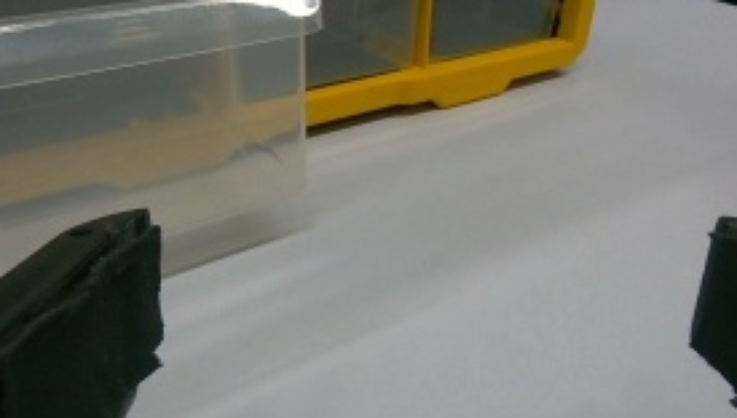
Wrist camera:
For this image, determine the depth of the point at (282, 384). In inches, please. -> About 6.9 inches
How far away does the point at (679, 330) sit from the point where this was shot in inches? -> About 7.8 inches
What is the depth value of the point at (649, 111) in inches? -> About 14.2 inches
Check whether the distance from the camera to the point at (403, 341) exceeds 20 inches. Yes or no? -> No
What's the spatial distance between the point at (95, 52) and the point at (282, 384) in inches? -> About 4.2 inches
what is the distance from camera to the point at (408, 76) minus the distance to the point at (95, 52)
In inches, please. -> About 7.3 inches
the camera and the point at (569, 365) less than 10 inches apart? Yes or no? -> Yes
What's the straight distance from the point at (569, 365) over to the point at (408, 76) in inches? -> About 7.9 inches
